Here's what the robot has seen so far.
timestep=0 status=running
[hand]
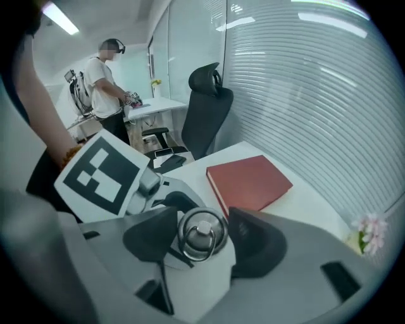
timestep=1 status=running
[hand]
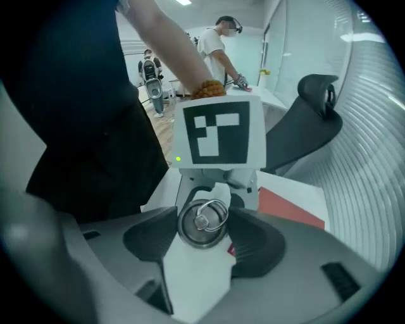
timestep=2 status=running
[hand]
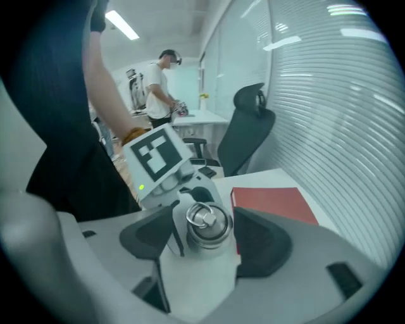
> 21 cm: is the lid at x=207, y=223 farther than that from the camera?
No
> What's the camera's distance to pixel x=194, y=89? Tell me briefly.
Measured from the camera, pixel x=194, y=89 is 263.4 cm away.
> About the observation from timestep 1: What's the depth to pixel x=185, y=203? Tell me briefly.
From the lens, pixel x=185, y=203 is about 14.6 cm away.
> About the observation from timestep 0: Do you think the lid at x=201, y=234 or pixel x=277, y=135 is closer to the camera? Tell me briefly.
Of the lid at x=201, y=234 and pixel x=277, y=135, the camera is closer to the lid at x=201, y=234.
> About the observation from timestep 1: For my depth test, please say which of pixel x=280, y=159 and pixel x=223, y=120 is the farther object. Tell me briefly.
Of pixel x=280, y=159 and pixel x=223, y=120, the one with the larger depth is pixel x=280, y=159.
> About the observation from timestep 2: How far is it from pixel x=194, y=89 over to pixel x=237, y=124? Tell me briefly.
The straight-line distance between pixel x=194, y=89 and pixel x=237, y=124 is 290.4 cm.
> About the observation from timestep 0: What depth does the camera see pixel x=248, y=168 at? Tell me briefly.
From the lens, pixel x=248, y=168 is about 29.4 cm away.
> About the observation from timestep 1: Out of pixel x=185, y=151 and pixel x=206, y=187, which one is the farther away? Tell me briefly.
Between pixel x=185, y=151 and pixel x=206, y=187, the one lying at greater depth is pixel x=206, y=187.
